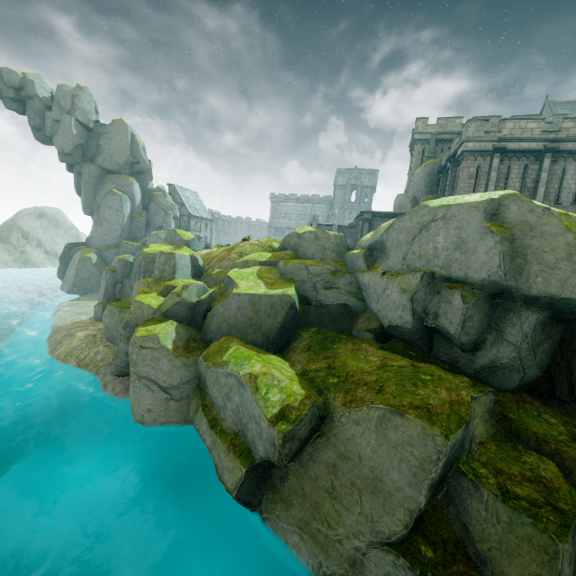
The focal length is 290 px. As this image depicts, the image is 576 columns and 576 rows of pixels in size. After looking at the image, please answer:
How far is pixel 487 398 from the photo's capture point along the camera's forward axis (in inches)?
350

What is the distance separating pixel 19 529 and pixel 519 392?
62.4 ft

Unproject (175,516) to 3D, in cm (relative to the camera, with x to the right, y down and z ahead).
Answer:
(-399, 813, 1027)

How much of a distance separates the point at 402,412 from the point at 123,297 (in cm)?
2493

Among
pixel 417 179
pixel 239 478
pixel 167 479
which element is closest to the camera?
pixel 239 478

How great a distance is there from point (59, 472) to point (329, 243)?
16.6 metres

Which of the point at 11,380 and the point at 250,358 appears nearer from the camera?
the point at 250,358

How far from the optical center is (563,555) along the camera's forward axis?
5.80 meters

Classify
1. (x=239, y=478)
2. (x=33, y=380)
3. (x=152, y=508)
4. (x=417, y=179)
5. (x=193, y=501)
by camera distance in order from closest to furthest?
1. (x=239, y=478)
2. (x=152, y=508)
3. (x=193, y=501)
4. (x=33, y=380)
5. (x=417, y=179)

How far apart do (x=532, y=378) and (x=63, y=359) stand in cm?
2417

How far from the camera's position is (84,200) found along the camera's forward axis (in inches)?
1671

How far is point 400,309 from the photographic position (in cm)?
1112

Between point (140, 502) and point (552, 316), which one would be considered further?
point (140, 502)

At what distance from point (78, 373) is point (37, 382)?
109 inches

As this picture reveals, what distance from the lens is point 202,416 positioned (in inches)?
452

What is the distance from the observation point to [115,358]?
49.6 ft

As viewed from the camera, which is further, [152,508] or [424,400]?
[152,508]

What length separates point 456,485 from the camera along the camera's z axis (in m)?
7.28

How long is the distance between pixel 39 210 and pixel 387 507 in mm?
87603

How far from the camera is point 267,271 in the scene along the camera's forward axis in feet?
57.1

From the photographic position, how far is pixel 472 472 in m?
7.22

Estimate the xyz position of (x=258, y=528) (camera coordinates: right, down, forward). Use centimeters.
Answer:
(-94, 774, 926)

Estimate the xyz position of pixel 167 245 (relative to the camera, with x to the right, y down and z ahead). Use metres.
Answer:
(-11.07, -3.94, 26.53)
